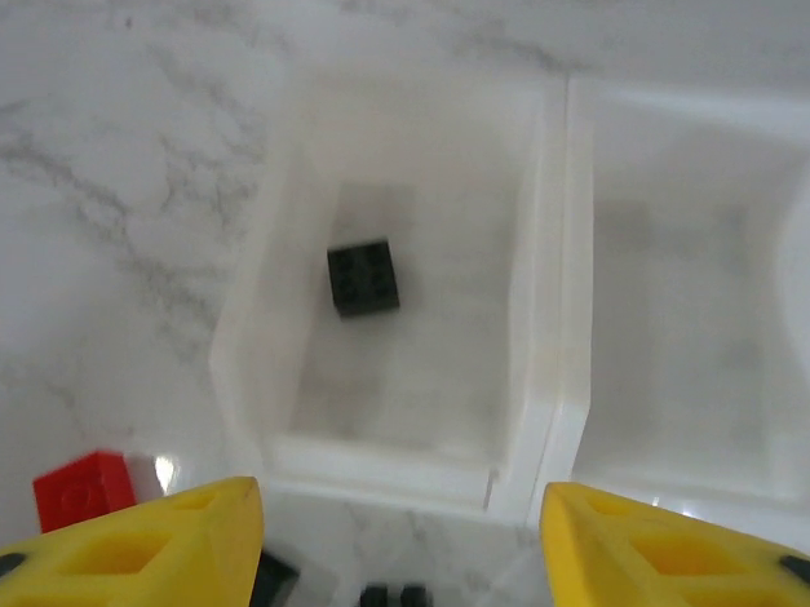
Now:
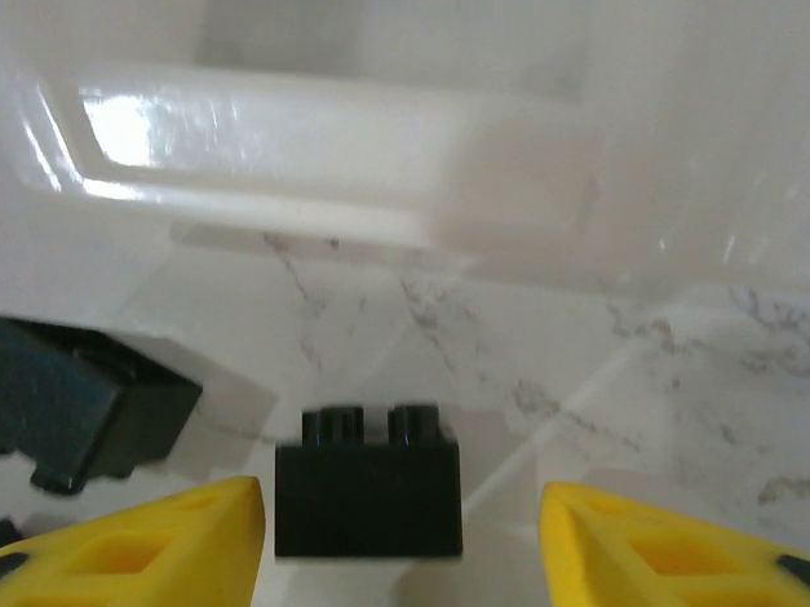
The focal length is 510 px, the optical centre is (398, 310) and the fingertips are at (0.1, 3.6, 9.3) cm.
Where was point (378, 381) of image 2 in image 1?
[394, 569]
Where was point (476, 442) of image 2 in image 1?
[445, 604]
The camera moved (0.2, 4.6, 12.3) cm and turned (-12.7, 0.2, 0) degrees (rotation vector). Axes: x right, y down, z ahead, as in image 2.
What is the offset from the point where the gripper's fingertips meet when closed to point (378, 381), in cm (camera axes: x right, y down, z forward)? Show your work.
In image 1: (394, 569)
Lens distortion: too large to triangulate
Depth by eye ≈ 11.8 cm
Right of the camera = (x - centre x) · depth / focal length = (378 - 398) · 11.8 / 510 = -0.5 cm
Down from the camera = (y - centre y) · depth / focal length = (381 - 310) · 11.8 / 510 = 1.6 cm
From the fingertips = (right, down, depth) - fingertips = (-0.5, 1.6, 11.8) - (0.1, 3.6, 9.3) = (-0.6, -2.0, 2.5) cm
Between the fingers? no
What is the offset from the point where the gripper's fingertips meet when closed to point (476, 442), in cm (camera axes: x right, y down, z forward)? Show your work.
In image 1: (445, 604)
Lens distortion: small
Corrected for the turn = (445, 604) rotated by (12.7, -0.2, 0) degrees = (439, 468)
Shift in x = 439 - 476 = -37 px
Pixels from centre = 439 - 398 = 41 px
Depth = (focal length · move right - pixels from centre · move ahead) / shift = (510 · 0.2 - 41 · 12.3) / (-37) = (102 - 504.3) / (-37) = -402.3 / (-37) = 10.9 cm
Right of the camera = (x - centre x) · depth / focal length = (476 - 398) · 10.9 / 510 = 1.7 cm
Down from the camera = (y - centre y) · depth / focal length = (442 - 310) · 10.9 / 510 = 2.8 cm
From the fingertips = (right, down, depth) - fingertips = (1.7, 2.8, 10.9) - (0.1, 3.6, 9.3) = (1.6, -0.8, 1.6) cm
Between the fingers? no
